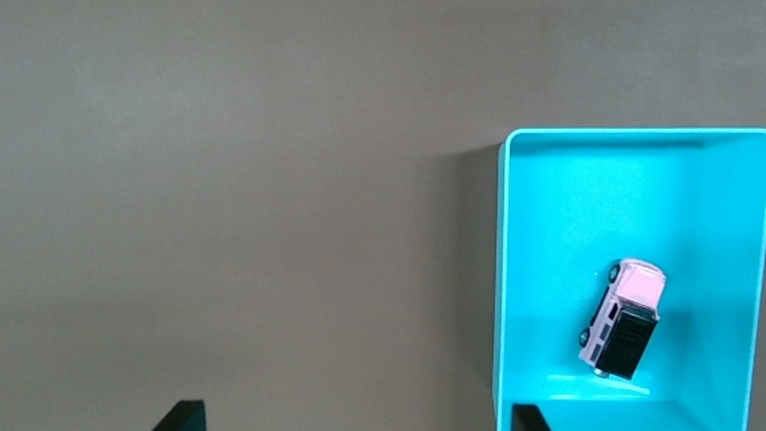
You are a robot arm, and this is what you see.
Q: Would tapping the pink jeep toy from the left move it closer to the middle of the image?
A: no
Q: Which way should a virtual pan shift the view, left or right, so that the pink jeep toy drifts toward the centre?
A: right
